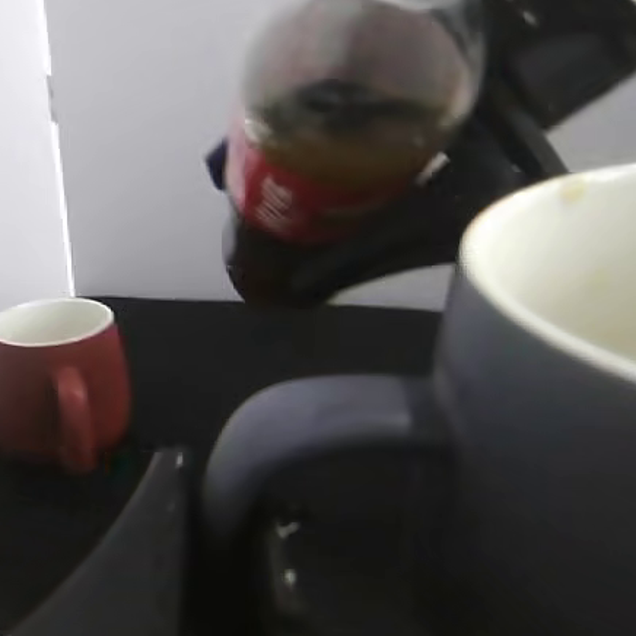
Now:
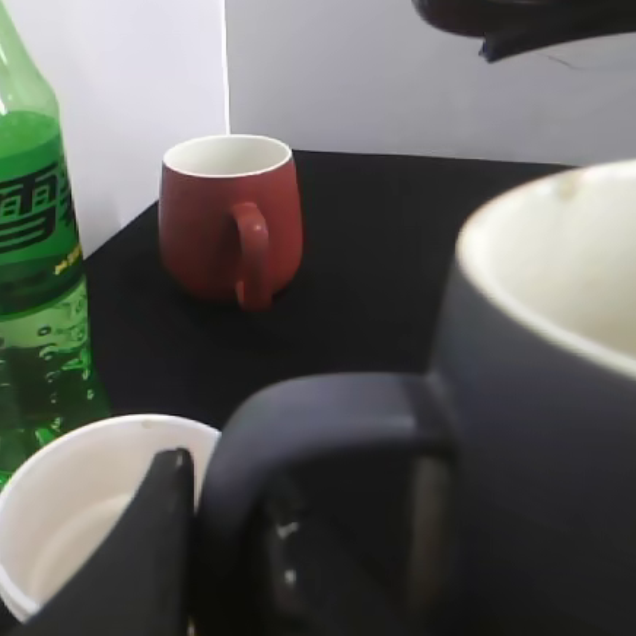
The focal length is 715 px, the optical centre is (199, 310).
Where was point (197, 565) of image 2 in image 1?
on the gripper
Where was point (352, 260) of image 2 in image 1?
[178, 412]
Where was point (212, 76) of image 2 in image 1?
[47, 236]
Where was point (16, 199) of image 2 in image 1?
out of view
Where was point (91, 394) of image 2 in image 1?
out of view
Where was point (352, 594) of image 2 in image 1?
on the gripper
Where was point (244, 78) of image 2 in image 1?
[80, 235]
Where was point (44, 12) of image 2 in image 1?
out of view
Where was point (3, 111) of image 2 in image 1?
out of view
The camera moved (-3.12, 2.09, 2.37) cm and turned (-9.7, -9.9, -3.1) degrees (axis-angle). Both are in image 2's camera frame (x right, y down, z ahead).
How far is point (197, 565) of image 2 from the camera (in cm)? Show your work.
Same point in image 1: it moves with the camera, so can't triangulate
Depth ≈ 9.5 cm
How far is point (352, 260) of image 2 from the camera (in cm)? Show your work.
Same point in image 1: (178, 412)
Lens distortion: small
Corrected for the turn = (178, 412) rotated by (9.7, 9.9, 3.1) degrees = (300, 292)
Parallax in x = 300 - 352 = -52 px
Pixels from centre = 300 - 199 = 101 px
Depth = (focal length * move right - pixels from centre * move ahead) / parallax = (715 * (-3.12) - 101 * 2.37) / (-52) = (-2230.8 - 239.37) / (-52) = -2470.17 / (-52) = 47.5 cm
